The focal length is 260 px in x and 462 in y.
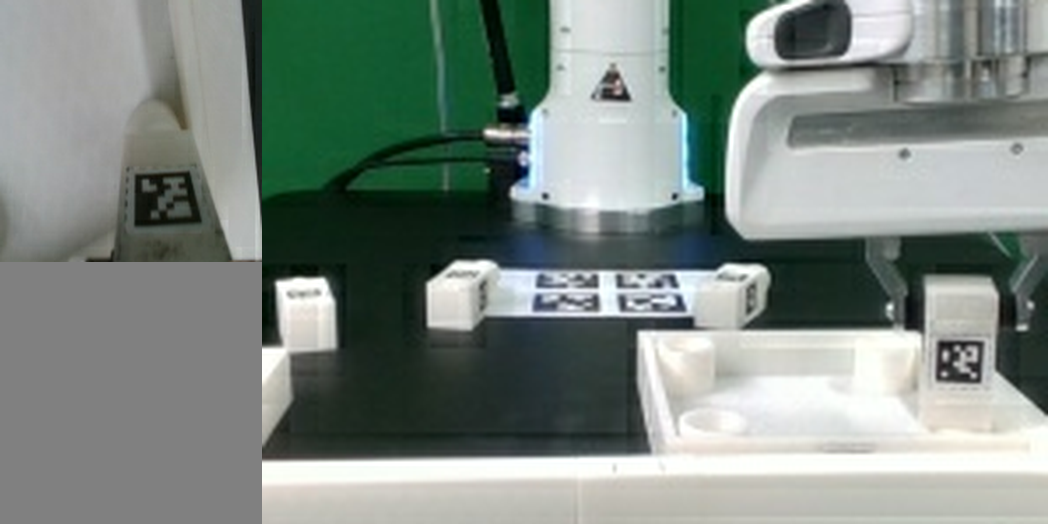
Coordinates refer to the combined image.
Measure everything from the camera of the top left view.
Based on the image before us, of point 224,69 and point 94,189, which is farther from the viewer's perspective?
point 94,189

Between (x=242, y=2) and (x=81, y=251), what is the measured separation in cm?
11.6

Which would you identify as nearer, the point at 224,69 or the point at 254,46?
the point at 224,69

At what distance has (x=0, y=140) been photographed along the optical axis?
14.2 centimetres

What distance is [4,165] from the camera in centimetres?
14.4

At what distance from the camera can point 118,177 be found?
14.6cm

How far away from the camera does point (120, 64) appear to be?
5.37 inches

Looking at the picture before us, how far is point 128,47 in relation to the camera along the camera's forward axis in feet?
0.443

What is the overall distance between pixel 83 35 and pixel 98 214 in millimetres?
55

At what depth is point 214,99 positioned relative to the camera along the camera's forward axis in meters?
0.114

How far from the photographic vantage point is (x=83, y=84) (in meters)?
0.138

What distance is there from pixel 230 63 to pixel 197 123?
0.067ft

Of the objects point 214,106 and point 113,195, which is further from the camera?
point 113,195

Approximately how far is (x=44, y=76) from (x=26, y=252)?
5.7 centimetres

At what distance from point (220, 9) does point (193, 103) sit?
0.024m

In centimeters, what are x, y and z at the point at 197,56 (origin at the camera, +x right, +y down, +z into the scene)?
(2.8, -1.8, 11.1)

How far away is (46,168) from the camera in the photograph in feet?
0.474

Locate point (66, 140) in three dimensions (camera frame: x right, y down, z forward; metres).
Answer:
(-0.034, 0.003, 0.142)

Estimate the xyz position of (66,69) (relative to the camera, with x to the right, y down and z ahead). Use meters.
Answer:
(-0.032, -0.017, 0.137)

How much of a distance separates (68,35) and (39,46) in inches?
0.56

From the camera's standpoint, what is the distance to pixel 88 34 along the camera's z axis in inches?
5.27
